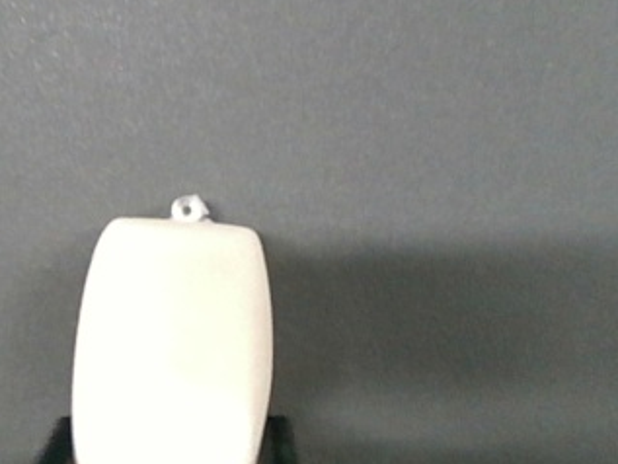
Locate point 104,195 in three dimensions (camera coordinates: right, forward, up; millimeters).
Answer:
(-46, 166, 8)

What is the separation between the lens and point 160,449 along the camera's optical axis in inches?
5.00

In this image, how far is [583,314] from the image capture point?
0.577ft

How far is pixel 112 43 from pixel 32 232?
46mm

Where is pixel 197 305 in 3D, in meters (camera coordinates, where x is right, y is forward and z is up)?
(-0.020, 0.134, -0.013)

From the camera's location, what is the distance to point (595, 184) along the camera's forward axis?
0.17 meters

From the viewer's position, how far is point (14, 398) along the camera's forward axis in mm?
169

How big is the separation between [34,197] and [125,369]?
57 millimetres

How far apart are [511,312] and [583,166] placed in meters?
0.04

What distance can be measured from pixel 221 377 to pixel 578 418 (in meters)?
0.09

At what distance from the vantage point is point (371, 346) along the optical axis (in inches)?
6.83

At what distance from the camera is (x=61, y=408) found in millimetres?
170

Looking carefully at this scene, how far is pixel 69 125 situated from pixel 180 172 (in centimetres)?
2.7

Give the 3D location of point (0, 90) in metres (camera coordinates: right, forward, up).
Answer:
(-0.069, 0.162, 0.032)

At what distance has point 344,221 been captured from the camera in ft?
0.56

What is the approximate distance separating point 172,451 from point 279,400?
4.9cm

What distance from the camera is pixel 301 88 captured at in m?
0.17

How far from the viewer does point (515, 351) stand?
17.6 cm
